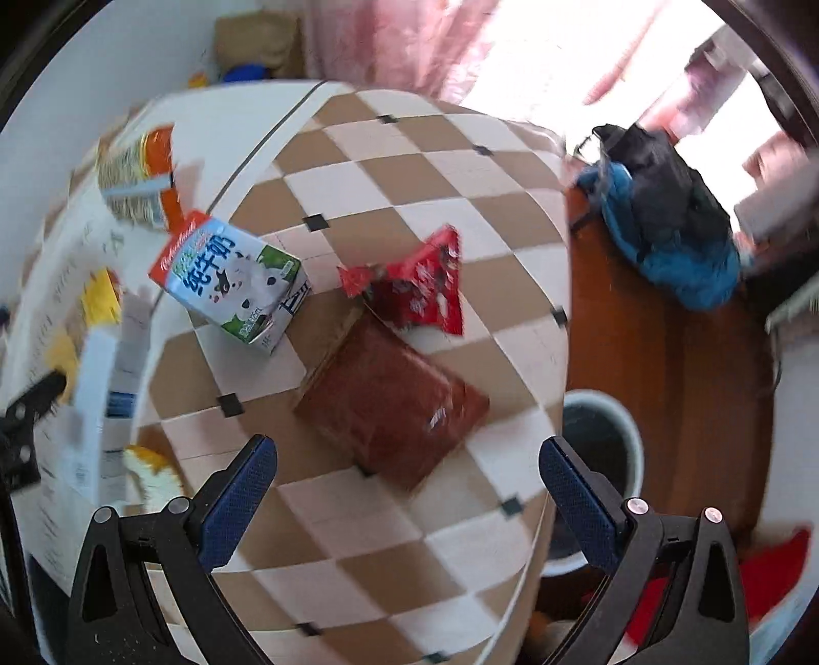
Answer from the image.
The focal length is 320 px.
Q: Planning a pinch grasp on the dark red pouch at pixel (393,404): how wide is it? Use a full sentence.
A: A gripper closing on the dark red pouch at pixel (393,404) needs an opening of about 7.8 centimetres.
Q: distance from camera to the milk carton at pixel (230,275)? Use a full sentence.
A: The range from the camera to the milk carton at pixel (230,275) is 13.7 centimetres.
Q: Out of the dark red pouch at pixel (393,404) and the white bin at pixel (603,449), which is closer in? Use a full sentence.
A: From the camera's viewpoint, the closer of the dark red pouch at pixel (393,404) and the white bin at pixel (603,449) is the dark red pouch.
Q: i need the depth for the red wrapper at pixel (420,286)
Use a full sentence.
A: From the lens, the red wrapper at pixel (420,286) is about 14.3 centimetres away.
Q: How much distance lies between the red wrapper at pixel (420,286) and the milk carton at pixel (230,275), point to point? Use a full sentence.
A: The straight-line distance between the red wrapper at pixel (420,286) and the milk carton at pixel (230,275) is 9.4 centimetres.
